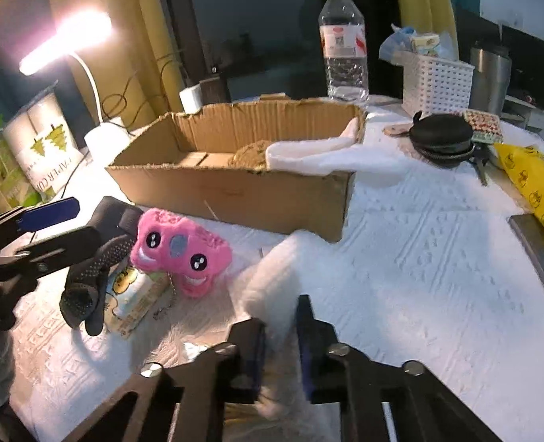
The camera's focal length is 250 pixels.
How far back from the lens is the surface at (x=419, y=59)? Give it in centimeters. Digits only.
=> 25.2
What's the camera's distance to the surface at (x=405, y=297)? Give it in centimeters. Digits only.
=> 14.0
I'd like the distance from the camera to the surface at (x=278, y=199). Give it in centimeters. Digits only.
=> 16.4
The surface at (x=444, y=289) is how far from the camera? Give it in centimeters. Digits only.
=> 13.5
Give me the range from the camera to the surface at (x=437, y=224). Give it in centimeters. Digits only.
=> 17.6
